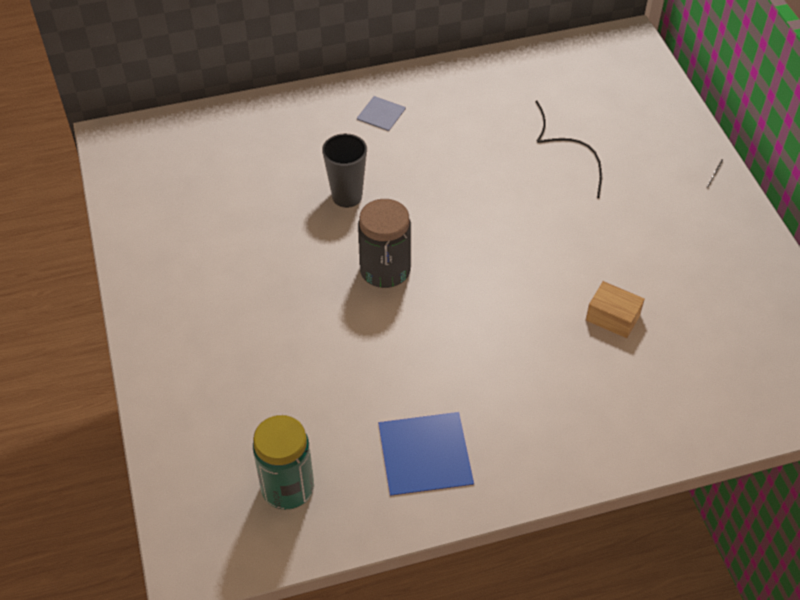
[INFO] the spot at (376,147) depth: 5.9 feet
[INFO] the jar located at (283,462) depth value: 4.3 feet
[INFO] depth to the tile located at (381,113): 6.1 feet
